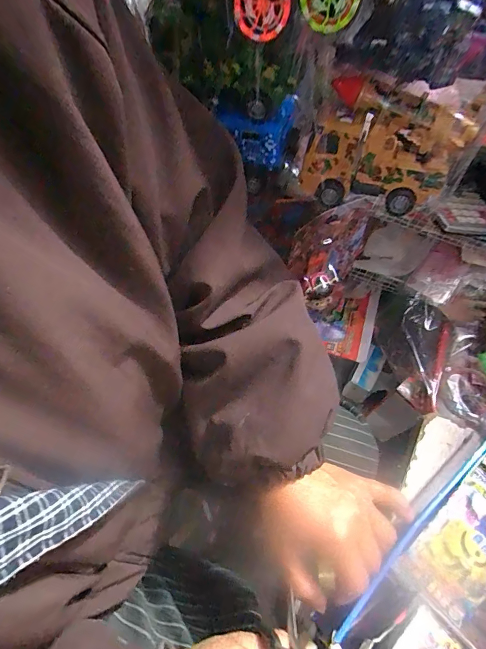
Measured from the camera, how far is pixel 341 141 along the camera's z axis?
395 mm

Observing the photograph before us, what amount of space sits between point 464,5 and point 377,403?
0.67 meters

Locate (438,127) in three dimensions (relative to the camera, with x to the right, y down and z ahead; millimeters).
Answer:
(187, -187, 370)

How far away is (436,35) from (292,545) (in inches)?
15.87

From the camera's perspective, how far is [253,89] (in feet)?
1.24

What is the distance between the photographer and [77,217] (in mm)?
164

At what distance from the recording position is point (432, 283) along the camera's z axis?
0.67m

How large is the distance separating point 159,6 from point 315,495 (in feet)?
1.48

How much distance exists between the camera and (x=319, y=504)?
0.27m

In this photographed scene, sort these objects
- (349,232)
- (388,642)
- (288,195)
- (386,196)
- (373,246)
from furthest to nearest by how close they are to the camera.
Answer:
(373,246), (349,232), (288,195), (386,196), (388,642)

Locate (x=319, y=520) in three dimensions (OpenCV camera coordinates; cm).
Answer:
(5.7, 14.6, 26.7)

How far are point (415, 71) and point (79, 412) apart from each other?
0.38m

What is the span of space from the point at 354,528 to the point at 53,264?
260mm

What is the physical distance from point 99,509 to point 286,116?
1.249 ft

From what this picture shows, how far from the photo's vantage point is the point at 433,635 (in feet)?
0.87

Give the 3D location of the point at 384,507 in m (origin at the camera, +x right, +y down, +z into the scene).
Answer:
(0.118, 0.152, 0.297)

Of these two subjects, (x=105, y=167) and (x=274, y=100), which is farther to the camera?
(x=274, y=100)

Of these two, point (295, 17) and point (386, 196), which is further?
point (386, 196)

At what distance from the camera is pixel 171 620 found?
1.117 feet

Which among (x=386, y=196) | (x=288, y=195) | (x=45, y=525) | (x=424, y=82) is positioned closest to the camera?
(x=45, y=525)

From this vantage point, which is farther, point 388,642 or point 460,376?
point 460,376

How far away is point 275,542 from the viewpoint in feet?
0.90

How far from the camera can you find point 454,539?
320 millimetres
